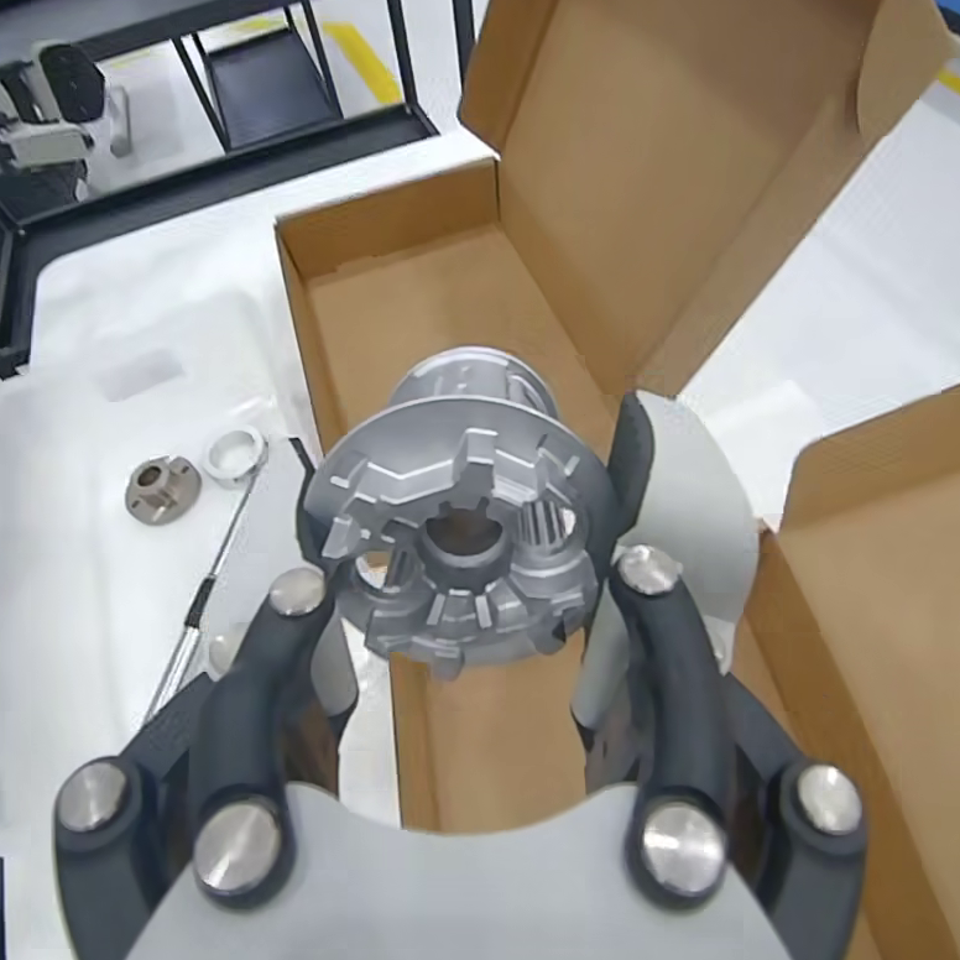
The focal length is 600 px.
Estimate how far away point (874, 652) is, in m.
0.27
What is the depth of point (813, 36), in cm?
26.3
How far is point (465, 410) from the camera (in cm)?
10.3
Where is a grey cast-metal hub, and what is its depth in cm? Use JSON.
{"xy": [486, 467], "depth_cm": 9.9}
